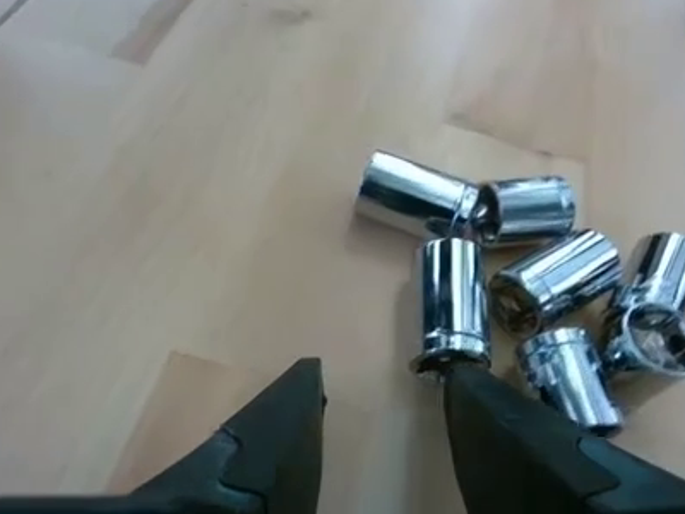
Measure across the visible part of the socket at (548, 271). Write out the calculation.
True size ~ 1.6 cm
Opposite edges: (537, 249), (571, 313)
Size in pixels = sqrt((571 - 537)**2 + (313 - 249)**2) = 72 px
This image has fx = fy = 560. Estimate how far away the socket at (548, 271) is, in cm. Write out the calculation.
Depth = focal length * true size / size in pixels = 560 * 1.6 / 72 = 12.4 cm
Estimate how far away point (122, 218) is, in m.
0.130
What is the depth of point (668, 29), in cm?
21.0
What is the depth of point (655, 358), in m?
0.114
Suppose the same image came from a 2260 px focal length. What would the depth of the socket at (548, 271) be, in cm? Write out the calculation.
Depth = focal length * true size / size in pixels = 2260 * 1.6 / 72 = 50.2 cm
